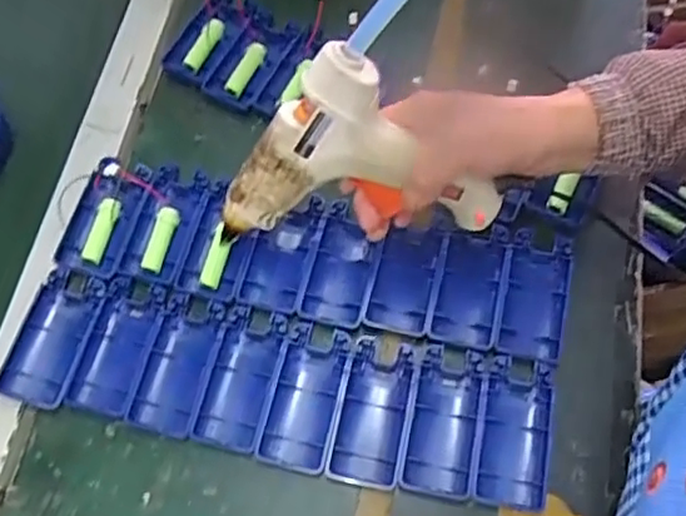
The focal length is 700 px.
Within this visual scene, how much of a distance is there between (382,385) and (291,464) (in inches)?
3.14

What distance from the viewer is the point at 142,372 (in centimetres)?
47.8

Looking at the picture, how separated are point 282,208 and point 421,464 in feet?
0.610

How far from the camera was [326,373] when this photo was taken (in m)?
0.471

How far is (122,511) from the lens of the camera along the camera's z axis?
0.446 m

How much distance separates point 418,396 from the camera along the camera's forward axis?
1.501 ft

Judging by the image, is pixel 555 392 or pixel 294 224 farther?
pixel 294 224

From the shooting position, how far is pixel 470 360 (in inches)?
18.17

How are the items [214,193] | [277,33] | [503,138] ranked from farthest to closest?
[277,33]
[214,193]
[503,138]

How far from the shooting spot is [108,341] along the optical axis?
49.3cm

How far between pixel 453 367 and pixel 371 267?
0.090 metres

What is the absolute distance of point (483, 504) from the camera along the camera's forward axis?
427 mm

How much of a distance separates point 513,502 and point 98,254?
0.331 metres

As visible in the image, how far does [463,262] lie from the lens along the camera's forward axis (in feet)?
1.633

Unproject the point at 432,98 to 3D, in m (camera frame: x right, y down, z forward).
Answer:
(0.053, -0.095, 0.416)

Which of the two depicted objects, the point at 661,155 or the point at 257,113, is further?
the point at 257,113

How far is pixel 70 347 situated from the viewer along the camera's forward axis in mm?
478

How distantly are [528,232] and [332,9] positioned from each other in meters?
0.256

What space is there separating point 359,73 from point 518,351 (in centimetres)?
21.4

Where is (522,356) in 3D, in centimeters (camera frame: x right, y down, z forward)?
(12.0, 6.5, 46.4)

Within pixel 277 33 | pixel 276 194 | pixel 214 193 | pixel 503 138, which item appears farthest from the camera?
pixel 277 33

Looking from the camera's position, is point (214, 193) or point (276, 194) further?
point (214, 193)

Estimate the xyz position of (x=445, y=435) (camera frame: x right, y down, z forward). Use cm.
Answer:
(6.6, 11.5, 45.1)
